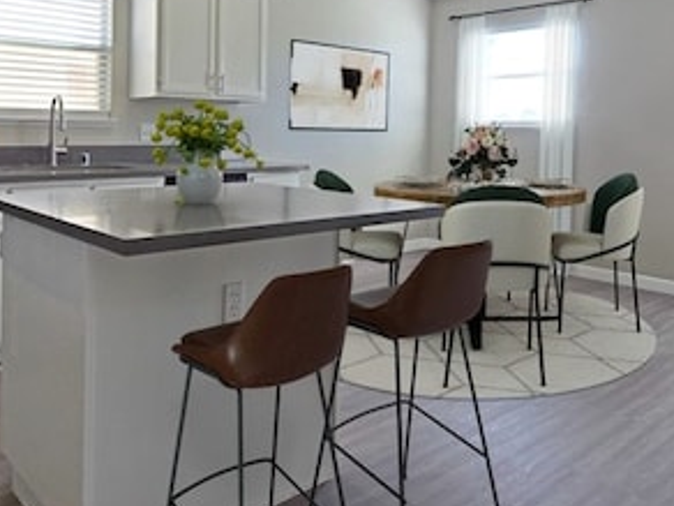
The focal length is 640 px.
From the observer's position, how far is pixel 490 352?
3932 millimetres

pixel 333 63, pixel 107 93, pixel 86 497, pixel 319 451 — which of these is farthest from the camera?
pixel 333 63

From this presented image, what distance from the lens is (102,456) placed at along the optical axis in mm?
1710

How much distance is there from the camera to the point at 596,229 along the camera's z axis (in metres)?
4.49

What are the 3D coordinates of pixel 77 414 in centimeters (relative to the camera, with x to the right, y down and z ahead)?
(-71, 43, 169)

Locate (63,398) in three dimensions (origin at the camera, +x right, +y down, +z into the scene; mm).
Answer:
(-773, 405, 1751)

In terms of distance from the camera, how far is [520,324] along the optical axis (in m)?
4.49

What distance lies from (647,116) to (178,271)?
15.4 feet

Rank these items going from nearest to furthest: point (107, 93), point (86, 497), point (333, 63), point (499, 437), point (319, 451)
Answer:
point (86, 497), point (319, 451), point (499, 437), point (107, 93), point (333, 63)

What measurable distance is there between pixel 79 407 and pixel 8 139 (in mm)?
2533

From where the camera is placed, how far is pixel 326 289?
5.16 ft

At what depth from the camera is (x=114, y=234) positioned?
1.38m

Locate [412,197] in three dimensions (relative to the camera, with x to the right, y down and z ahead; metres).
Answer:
(0.40, -0.35, 3.90)

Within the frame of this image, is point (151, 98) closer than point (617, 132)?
Yes

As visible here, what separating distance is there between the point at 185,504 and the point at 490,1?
5.45m

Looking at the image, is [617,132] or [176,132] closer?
[176,132]

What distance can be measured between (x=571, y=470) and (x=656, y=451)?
43cm

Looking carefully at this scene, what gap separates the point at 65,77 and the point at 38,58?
22 centimetres

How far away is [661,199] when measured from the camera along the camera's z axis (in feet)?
18.0

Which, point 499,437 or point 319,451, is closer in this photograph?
point 319,451

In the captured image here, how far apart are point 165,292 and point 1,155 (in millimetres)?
2412

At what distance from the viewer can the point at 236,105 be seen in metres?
4.76

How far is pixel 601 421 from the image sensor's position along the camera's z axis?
10.4 ft
